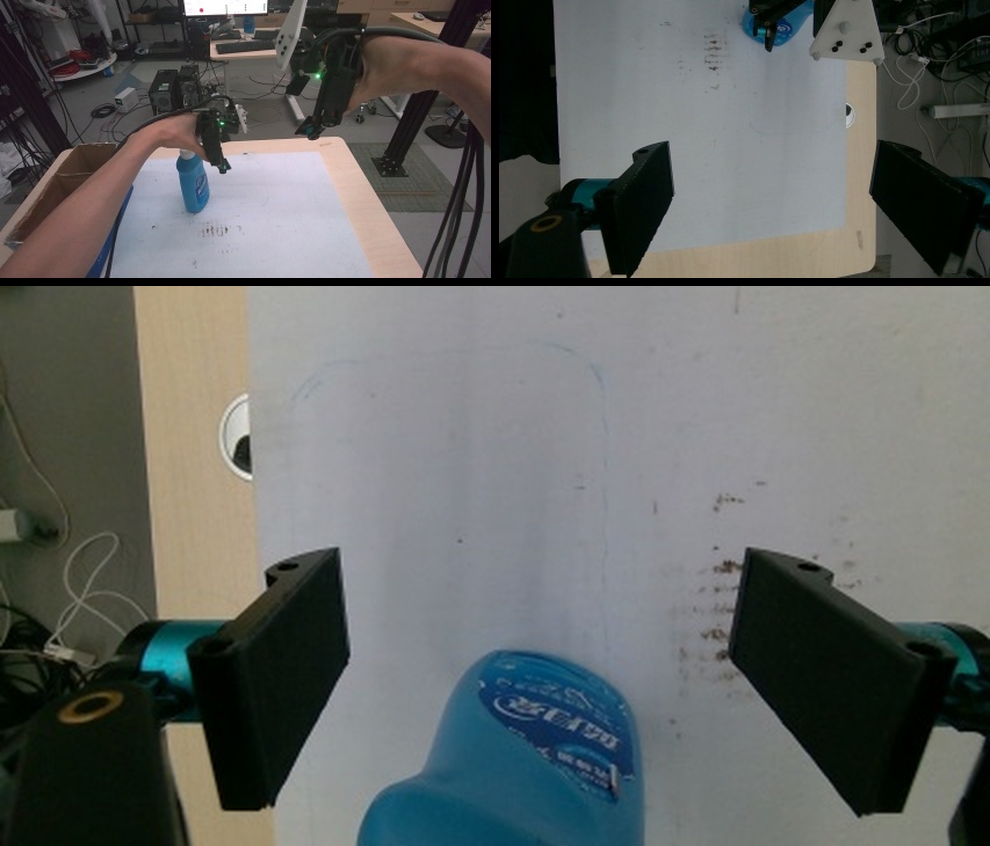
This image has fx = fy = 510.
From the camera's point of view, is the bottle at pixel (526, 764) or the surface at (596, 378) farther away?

The surface at (596, 378) is further away.

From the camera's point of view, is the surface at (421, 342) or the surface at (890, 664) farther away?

The surface at (421, 342) is further away.

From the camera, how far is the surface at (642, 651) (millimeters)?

Its depth is about 267 mm.

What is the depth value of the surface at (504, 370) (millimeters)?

Approximately 267 mm.

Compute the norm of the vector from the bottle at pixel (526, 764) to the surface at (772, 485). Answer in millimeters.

Estimated: 185 mm.

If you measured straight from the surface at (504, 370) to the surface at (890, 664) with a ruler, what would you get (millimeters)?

It comes to 236 mm.

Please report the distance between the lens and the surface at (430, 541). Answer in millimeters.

It's about 283 mm away.

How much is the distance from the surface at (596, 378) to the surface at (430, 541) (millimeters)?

approx 123 mm

